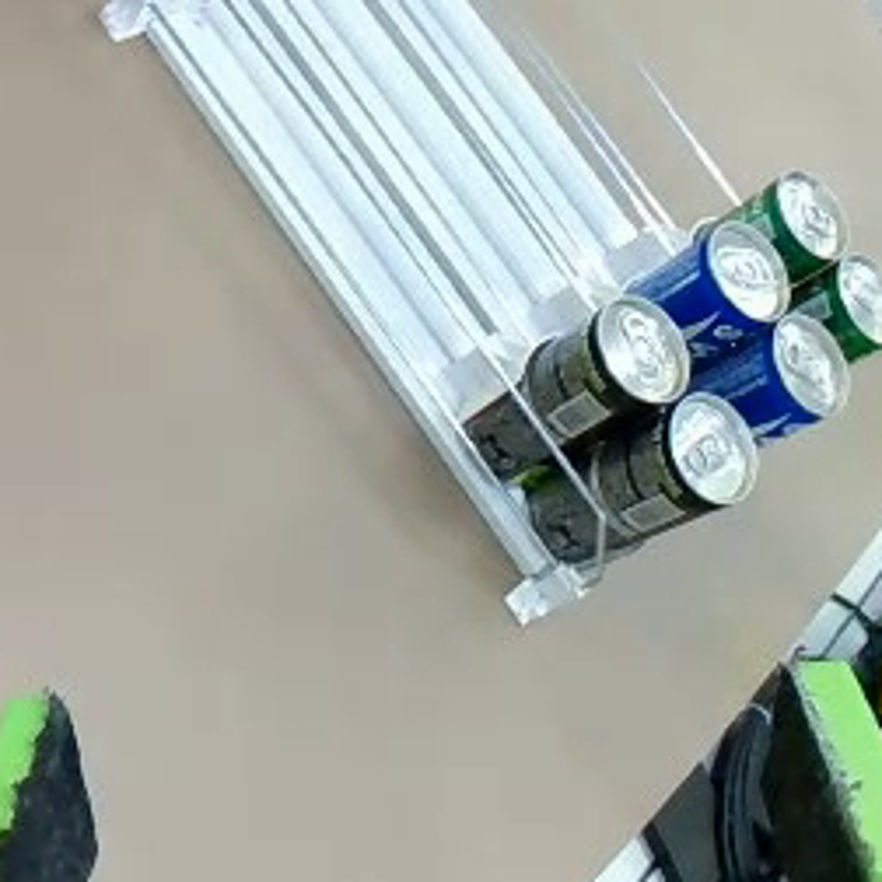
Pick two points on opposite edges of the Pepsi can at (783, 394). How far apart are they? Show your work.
Real size ≈ 4.5 cm
Opposite edges: (753, 344), (802, 425)
Apparent size = √((802 − 753)² + (425 − 344)²) = 95 px
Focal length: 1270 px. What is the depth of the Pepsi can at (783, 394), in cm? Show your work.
Depth = focal length × real size ÷ apparent size = 1270 × 4.5 ÷ 95 = 60.2 cm
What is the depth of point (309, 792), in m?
0.533
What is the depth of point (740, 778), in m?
0.809
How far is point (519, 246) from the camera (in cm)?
70.4
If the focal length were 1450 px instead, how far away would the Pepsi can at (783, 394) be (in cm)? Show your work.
Depth = focal length × real size ÷ apparent size = 1450 × 4.5 ÷ 95 = 68.7 cm
